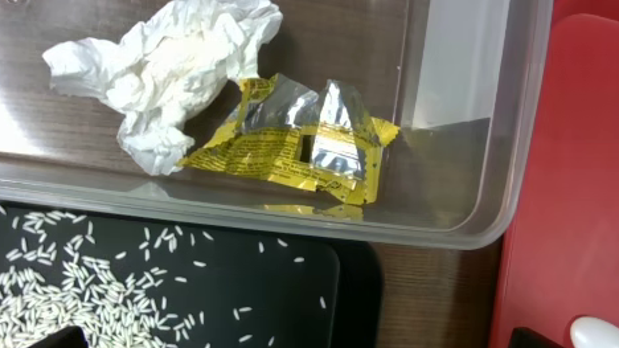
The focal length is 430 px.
**Point [557, 86] and point [139, 68]: which of them is farther from the lens?**
point [557, 86]

**From the camera's point of view, which is nearer: point [8, 299] or point [544, 295]?**
point [8, 299]

**If you measured straight from point [557, 86] to point [266, 274] with a ruler, what would you get? Answer in centimetres.**
21.4

**Distance of point [378, 105] from the lens? Answer in centimetres.**
24.6

**I want to know how far point [266, 274] is from the camera. Answer in centimetres.**
22.9

**Camera-to-point [146, 287] range? Answer in centimetres.**
21.5

